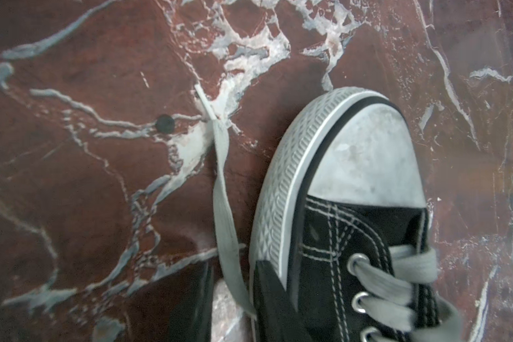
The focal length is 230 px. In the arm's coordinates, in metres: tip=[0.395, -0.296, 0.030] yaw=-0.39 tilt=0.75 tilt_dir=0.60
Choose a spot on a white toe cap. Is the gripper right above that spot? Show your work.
White toe cap: pixel (365, 158)
Going straight down, the gripper lands at: (224, 262)
Offset right in the image ≈ 0.055 m
Offset up in the image ≈ 0.044 m
Image right, in the arm's axes = (cos(yaw), sin(yaw)) = (cos(-0.39), sin(-0.39)) = (0.925, -0.380)
Image up, in the arm's axes = (-sin(yaw), cos(yaw)) = (0.380, 0.925)
Move = offset right × image right + offset up × image up = 0.055 × (0.925, -0.380) + 0.044 × (0.380, 0.925) = (0.068, 0.020) m
Target = tip + move = (0.395, -0.296) + (0.068, 0.020) = (0.463, -0.276) m
Length of the move = √(0.068² + 0.020²) = 0.071 m
Lined up (within 0.02 m)? 0.071 ≥ 0.02, so no
